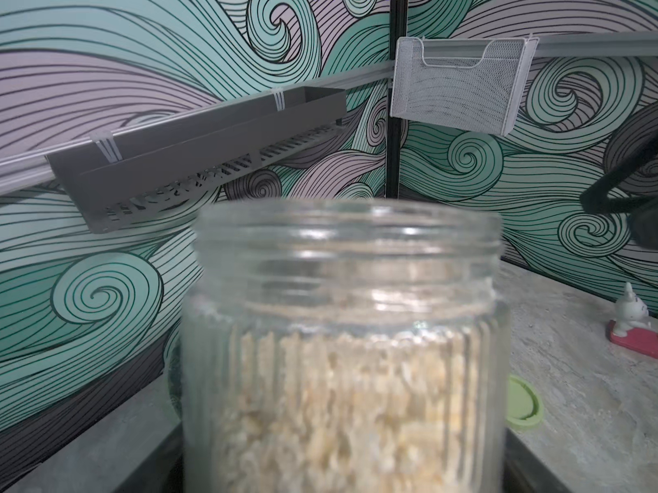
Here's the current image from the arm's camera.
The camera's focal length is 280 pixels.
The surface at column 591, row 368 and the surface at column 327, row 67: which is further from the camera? the surface at column 327, row 67
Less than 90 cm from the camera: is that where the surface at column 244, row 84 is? yep
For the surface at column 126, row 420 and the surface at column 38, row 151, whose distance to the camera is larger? the surface at column 126, row 420
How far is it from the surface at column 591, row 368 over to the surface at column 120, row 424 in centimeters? about 80.0 cm
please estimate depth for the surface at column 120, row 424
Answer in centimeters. about 47.1 cm
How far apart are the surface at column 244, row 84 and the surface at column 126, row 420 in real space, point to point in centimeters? about 57.9 cm
